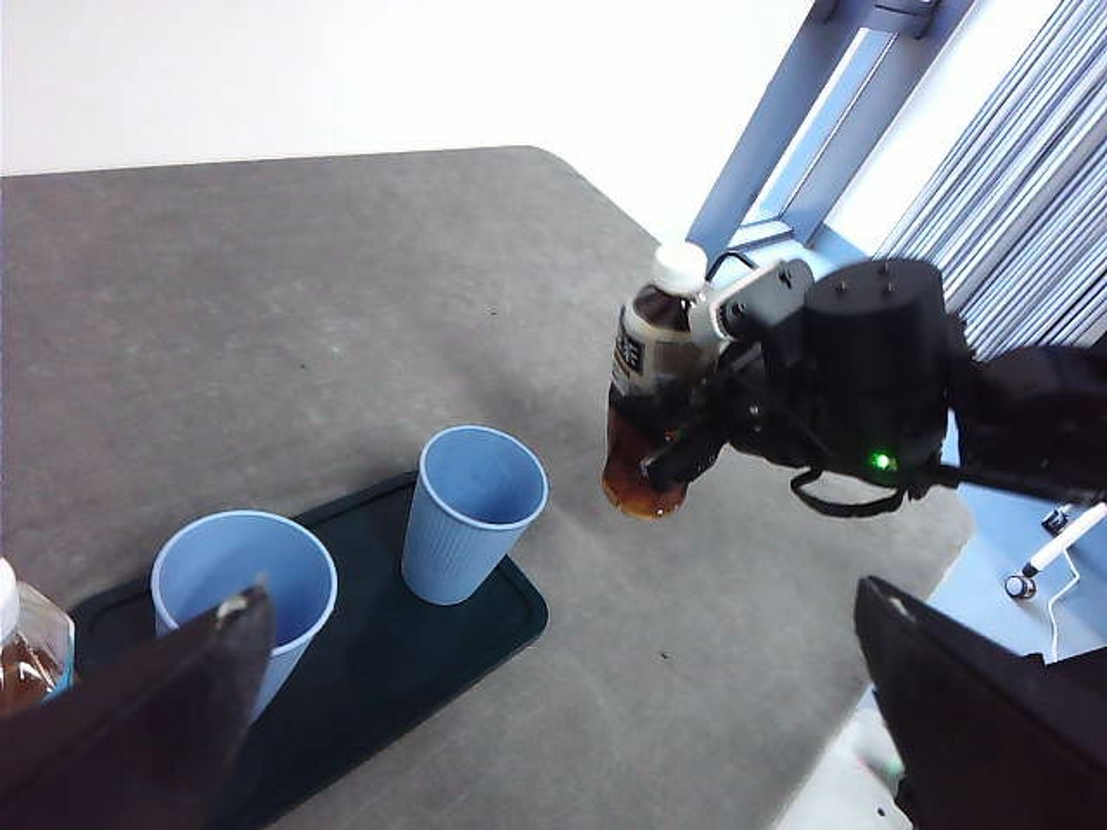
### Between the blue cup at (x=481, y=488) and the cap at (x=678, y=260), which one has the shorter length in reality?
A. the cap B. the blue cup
A. the cap

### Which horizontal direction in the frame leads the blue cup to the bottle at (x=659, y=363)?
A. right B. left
A. right

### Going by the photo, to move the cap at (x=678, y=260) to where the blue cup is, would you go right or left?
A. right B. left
B. left

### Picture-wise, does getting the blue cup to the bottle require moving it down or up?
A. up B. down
A. up

